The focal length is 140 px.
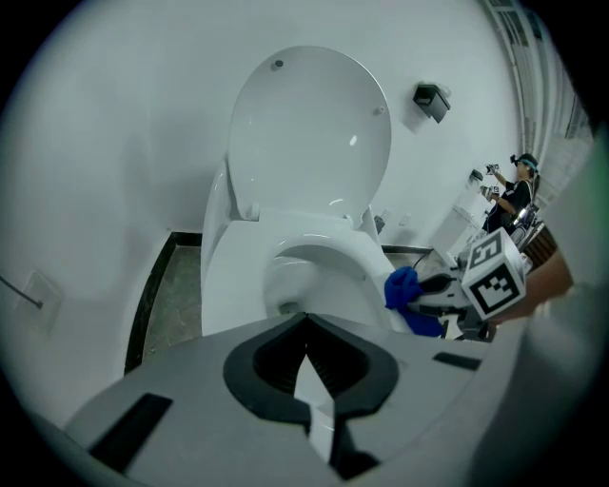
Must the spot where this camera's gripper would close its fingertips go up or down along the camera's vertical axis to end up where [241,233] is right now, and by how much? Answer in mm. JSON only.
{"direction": "up", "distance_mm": 70}

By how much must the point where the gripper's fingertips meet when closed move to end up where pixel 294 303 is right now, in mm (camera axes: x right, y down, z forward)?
(-41, 144, 333)

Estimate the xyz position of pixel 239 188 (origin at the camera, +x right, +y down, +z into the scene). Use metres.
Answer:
(-0.129, -0.107, 0.259)

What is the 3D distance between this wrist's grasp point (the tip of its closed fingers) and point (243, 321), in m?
0.100

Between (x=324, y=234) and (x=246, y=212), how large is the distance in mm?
172

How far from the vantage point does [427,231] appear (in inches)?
45.96

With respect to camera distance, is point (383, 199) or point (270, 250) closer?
point (270, 250)

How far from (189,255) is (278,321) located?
77.0 cm

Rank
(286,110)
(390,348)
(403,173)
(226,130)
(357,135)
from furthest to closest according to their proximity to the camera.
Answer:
(403,173)
(226,130)
(357,135)
(286,110)
(390,348)

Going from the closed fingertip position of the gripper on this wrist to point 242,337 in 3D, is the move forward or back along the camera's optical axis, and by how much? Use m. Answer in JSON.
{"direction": "back", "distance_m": 0.042}

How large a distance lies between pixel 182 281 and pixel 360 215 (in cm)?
74.8

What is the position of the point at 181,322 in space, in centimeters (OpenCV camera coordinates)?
(-45.8, 29.7, 39.4)

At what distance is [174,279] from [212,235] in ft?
1.771

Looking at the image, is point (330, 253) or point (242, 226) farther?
point (330, 253)

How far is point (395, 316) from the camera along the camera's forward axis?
0.724ft

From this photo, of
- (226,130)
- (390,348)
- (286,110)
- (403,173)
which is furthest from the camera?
(403,173)

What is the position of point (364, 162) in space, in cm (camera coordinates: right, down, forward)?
(14.9, -20.1, 31.4)

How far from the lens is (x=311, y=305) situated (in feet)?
1.415

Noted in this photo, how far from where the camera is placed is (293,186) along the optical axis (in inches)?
11.81

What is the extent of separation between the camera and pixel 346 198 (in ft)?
1.162

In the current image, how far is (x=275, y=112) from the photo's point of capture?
0.210 m

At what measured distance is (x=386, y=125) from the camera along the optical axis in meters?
0.267

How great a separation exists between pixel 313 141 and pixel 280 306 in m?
0.466

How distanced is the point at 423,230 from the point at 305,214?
1381mm

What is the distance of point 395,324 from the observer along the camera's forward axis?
0.700 ft

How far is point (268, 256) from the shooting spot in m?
0.234
